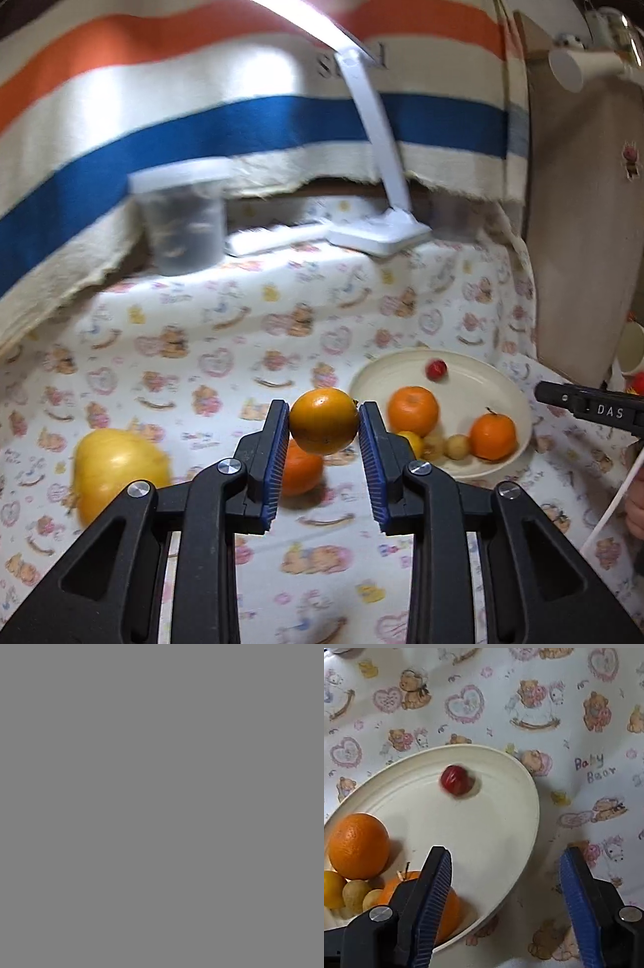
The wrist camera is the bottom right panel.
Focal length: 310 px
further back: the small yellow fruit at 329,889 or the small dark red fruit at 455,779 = small dark red fruit
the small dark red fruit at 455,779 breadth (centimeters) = 2.7
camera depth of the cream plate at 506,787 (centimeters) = 22.7
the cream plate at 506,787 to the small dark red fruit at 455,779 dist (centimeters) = 4.2
